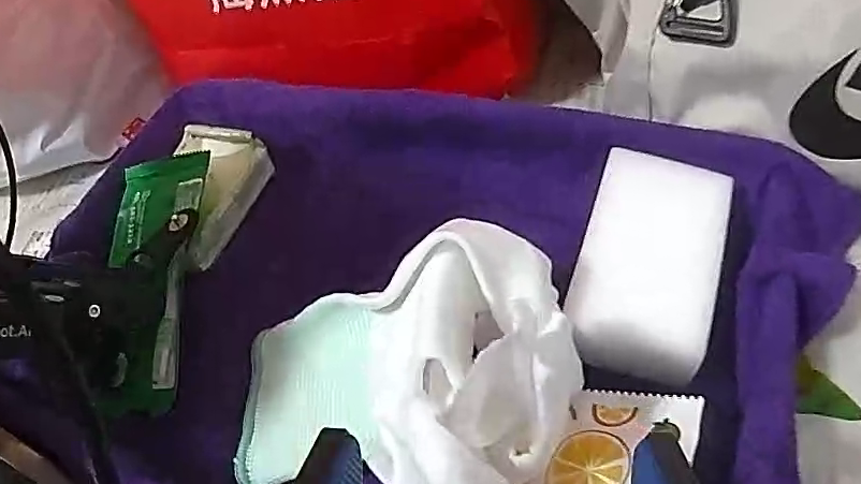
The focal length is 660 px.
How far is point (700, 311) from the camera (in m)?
0.212
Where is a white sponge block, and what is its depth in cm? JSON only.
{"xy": [648, 267], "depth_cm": 22.2}
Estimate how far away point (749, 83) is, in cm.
25.1
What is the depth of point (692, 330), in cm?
21.0
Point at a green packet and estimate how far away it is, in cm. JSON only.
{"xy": [140, 215], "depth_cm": 27.9}
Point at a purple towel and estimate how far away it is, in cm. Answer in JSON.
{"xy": [439, 171], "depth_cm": 30.7}
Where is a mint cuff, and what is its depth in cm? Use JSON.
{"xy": [316, 384], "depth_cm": 22.1}
